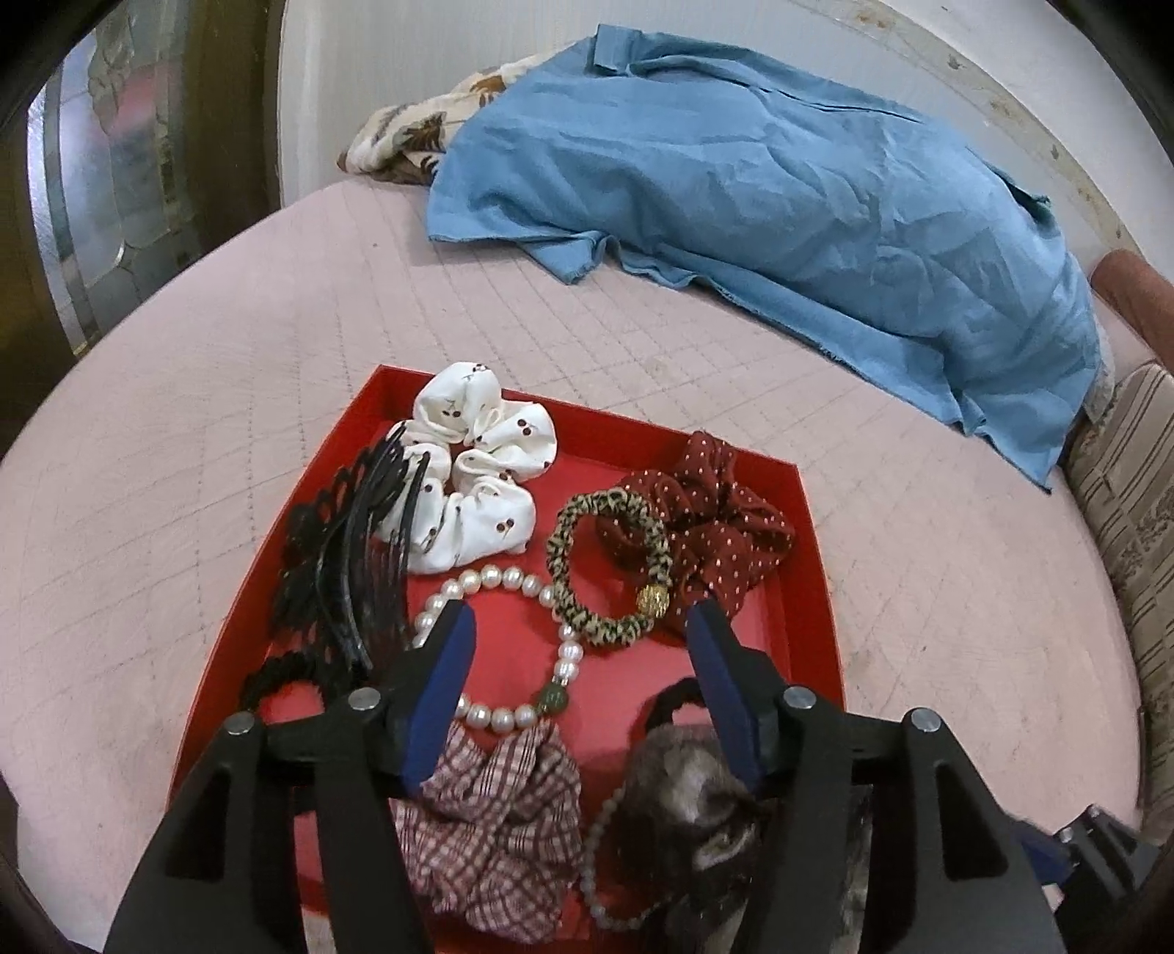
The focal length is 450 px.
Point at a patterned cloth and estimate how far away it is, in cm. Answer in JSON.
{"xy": [727, 538], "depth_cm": 18.8}
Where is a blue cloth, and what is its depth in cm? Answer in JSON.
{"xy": [837, 213], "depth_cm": 36.0}
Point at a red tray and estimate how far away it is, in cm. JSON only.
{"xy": [784, 617], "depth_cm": 20.6}
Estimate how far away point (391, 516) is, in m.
0.174
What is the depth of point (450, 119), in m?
0.418
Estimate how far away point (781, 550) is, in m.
0.209
